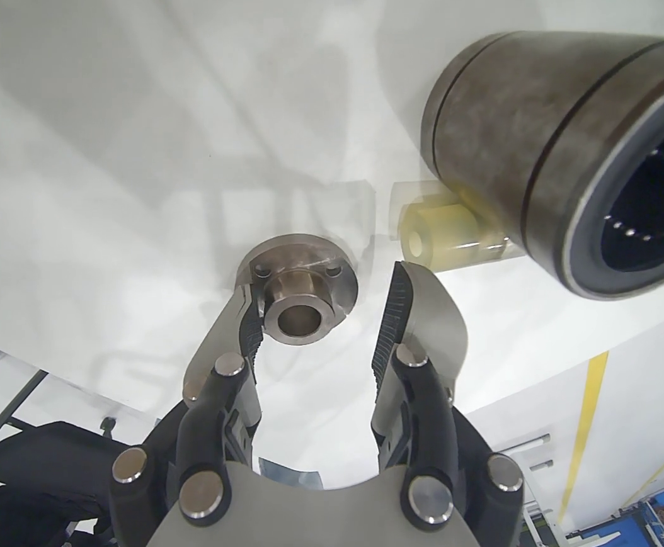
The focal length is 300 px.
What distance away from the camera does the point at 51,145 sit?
0.097 metres

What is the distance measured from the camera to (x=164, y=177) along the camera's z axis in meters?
0.111

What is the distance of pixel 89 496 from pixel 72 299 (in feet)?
3.679

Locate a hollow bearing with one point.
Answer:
(575, 163)

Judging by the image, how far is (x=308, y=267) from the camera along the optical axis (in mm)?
137

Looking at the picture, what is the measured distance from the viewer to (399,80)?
11.0 centimetres

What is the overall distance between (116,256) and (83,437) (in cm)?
82.7

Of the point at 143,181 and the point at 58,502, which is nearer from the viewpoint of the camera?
the point at 143,181

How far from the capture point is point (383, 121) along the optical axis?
0.385 ft

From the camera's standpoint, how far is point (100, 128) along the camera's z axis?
3.84 inches

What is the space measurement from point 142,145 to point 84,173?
2.4 cm

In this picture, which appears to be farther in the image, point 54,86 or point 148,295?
point 148,295

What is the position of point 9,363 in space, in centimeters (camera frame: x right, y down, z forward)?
(-108.5, 30.5, 94.2)

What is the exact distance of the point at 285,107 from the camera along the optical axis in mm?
107

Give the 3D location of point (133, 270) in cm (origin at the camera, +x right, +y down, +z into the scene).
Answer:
(-8.7, 0.0, 13.0)

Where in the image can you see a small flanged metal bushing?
[302, 306]

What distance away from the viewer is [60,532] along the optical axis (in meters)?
0.807

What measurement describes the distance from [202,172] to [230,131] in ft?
0.062

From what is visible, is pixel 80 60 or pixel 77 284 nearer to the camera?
pixel 80 60
